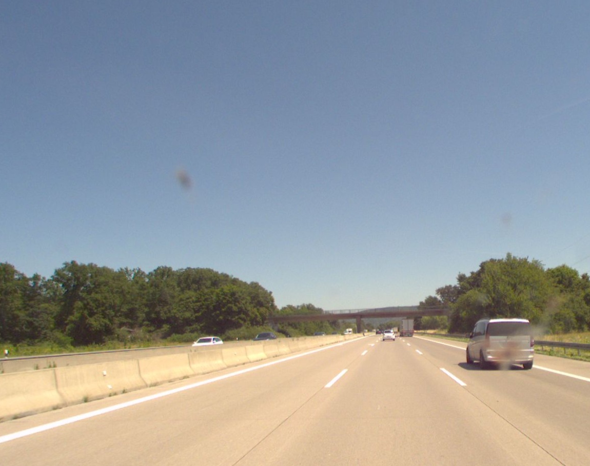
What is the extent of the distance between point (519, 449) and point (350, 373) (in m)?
11.4

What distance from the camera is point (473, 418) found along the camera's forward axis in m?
7.50

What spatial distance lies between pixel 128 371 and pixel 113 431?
6.39m

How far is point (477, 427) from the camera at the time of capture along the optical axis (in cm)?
680

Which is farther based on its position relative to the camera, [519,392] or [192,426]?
[519,392]

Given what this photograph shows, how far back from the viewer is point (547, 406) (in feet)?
27.7

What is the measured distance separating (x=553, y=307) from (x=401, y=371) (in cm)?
6590

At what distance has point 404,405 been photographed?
926 cm

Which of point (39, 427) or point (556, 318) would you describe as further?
point (556, 318)

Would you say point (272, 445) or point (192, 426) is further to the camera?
point (192, 426)

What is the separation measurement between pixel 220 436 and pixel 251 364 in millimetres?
16769

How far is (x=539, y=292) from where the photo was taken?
67.6 m

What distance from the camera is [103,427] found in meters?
8.29

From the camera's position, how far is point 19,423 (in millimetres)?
9133

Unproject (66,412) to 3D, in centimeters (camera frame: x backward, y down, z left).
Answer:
(-1020, 350, 434)

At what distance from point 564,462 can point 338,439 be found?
2972mm

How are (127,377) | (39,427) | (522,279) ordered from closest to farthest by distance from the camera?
(39,427)
(127,377)
(522,279)

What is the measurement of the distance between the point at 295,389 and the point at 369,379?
10.2ft

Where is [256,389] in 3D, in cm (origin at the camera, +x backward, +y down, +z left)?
(-1290, 403, 95)

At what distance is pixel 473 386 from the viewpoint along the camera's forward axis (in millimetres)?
11934

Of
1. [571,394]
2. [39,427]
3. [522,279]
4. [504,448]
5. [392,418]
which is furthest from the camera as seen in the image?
[522,279]

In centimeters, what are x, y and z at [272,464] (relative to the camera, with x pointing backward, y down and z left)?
(-548, 260, 25)

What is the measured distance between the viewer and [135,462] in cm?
590
